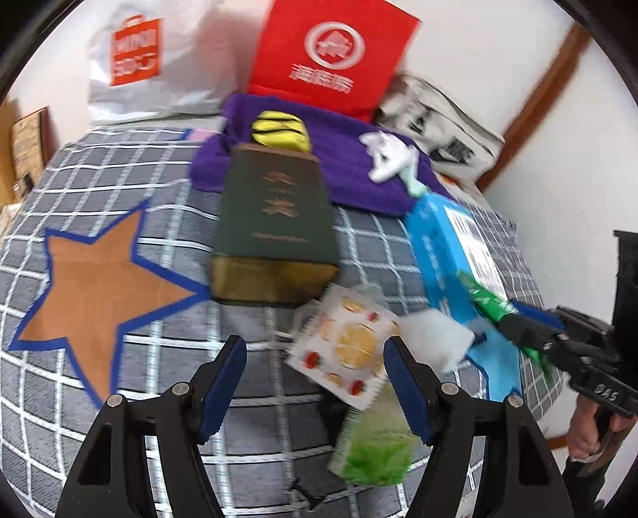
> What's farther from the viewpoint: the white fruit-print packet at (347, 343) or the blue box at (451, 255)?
The blue box.
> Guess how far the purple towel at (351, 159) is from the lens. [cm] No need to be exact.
33 centimeters.
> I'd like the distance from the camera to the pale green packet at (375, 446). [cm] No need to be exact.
12 centimeters.
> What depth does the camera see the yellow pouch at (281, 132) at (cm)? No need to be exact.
25 centimeters.
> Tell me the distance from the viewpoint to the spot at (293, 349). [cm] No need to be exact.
15 centimeters.
